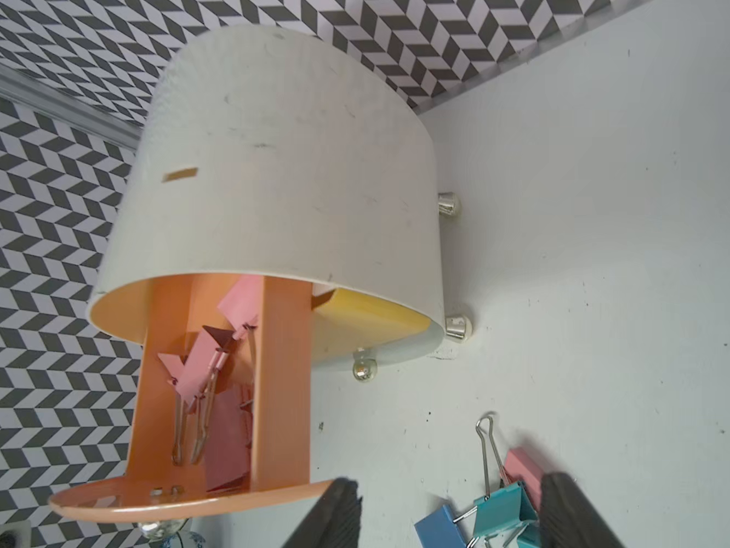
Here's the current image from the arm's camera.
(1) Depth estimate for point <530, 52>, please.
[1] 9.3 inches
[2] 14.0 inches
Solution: [2]
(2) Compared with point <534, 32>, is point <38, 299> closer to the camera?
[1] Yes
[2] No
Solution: [2]
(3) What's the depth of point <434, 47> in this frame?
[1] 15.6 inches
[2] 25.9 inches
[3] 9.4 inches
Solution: [1]
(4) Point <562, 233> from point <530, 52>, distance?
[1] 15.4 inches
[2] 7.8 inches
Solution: [2]
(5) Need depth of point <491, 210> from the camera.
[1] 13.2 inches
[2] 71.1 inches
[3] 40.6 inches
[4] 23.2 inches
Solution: [1]
